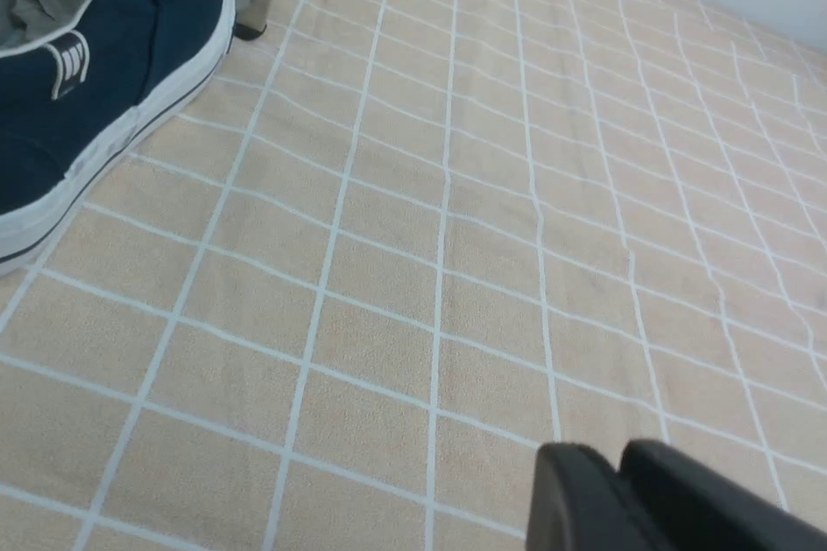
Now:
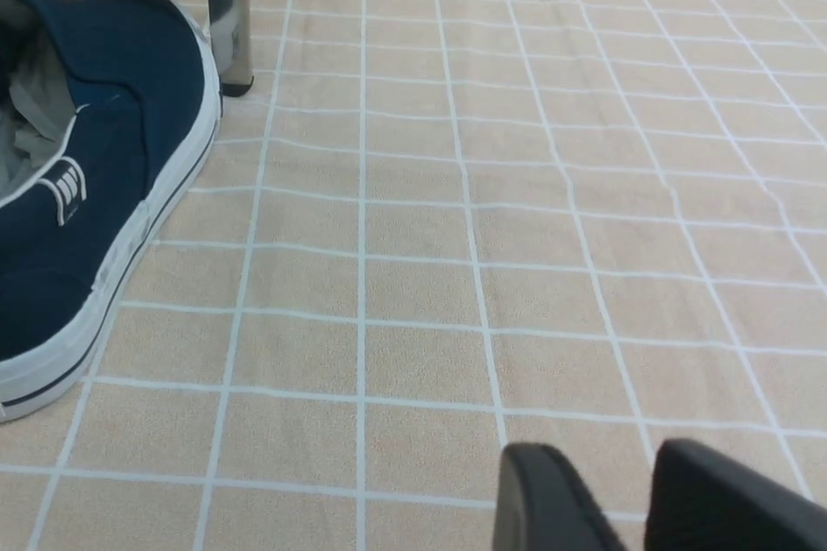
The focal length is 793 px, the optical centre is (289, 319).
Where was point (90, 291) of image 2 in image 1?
[62, 178]
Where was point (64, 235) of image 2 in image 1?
[52, 110]
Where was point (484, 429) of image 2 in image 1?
[417, 423]
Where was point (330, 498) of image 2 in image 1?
[256, 450]
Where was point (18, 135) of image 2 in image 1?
[19, 2]
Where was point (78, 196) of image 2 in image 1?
[77, 76]
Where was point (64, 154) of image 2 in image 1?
[74, 28]
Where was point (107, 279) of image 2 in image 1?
[80, 173]
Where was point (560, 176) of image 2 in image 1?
[533, 210]
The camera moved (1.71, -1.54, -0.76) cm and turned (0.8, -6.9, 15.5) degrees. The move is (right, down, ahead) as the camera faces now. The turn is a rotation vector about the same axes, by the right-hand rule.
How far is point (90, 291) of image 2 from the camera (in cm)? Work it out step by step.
In image 1: (62, 178)
Lens distortion: small
Corrected for the turn = (62, 178) rotated by (-0.8, 6.9, -15.5) degrees = (135, 244)
Shift in y = 244 - 291 = -47 px
Pixels from centre = 244 - 319 = -75 px
Depth = (focal length * move down - pixels from centre * move ahead) / shift = (793 * (-1.54) - (-75) * (-0.76)) / (-47) = (-1221.22 - 57) / (-47) = -1278.22 / (-47) = 27.2 cm
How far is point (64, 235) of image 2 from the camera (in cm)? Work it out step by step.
In image 1: (52, 110)
Lens distortion: small
Corrected for the turn = (52, 110) rotated by (-0.8, 6.9, -15.5) degrees = (109, 184)
Shift in y = 184 - 235 = -51 px
Pixels from centre = 184 - 319 = -135 px
Depth = (focal length * move down - pixels from centre * move ahead) / shift = (793 * (-1.54) - (-135) * (-0.76)) / (-51) = (-1221.22 - 102.6) / (-51) = -1323.82 / (-51) = 26.0 cm
